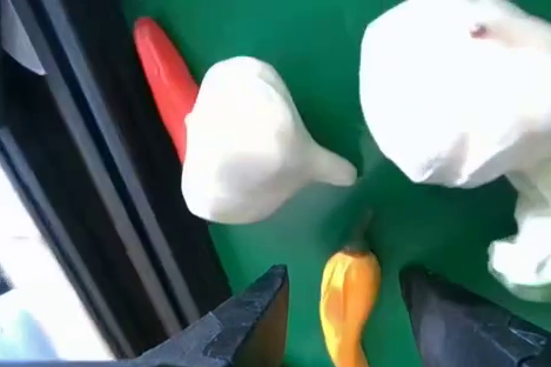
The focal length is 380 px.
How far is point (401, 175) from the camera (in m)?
0.10
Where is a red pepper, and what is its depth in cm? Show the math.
Pixel: (165, 82)
Edge pixels: (152, 93), (193, 78)
Size in pixels = √((193 − 152)² + (93 − 78)²) = 44 px
Real size ≈ 1.2 cm
Distance from the camera = focal length × real size ÷ size in pixels = 380 × 1.2 ÷ 44 = 10.4 cm
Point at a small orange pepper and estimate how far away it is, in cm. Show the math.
Pixel: (347, 315)
Edge pixels: (321, 293), (377, 299)
Size in pixels = √((377 − 321)² + (299 − 293)²) = 56 px
Real size ≈ 1.6 cm
Distance from the camera = focal length × real size ÷ size in pixels = 380 × 1.6 ÷ 56 = 10.9 cm
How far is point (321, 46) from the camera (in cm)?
8.9
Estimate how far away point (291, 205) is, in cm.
11.5
